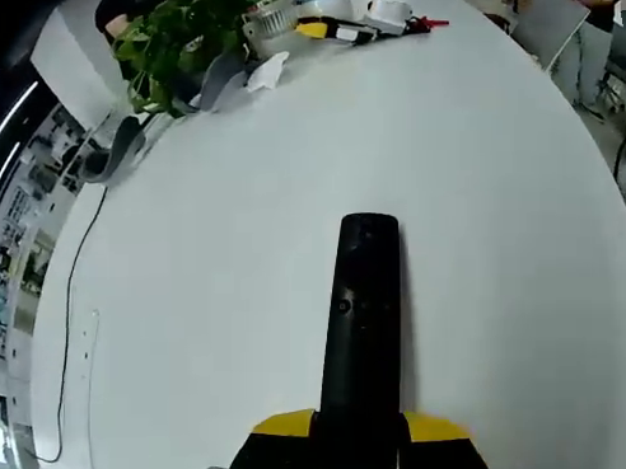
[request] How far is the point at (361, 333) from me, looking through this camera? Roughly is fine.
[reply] 115 millimeters.
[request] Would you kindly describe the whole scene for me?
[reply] A camera looks out over a large white table, with a long black object in front and yellow and black gripper parts at the bottom edge. Toward the far end are a leafy green plant, some grey curved items, a crumpled white tissue and a few tools or containers. A cluttered indoor room is visible beyond the table.
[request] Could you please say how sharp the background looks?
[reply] Somewhat blurry and grainy
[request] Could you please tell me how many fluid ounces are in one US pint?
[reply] There are 16 US fluid ounces in one US pint.
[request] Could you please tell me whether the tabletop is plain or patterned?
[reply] Plain, without a pattern
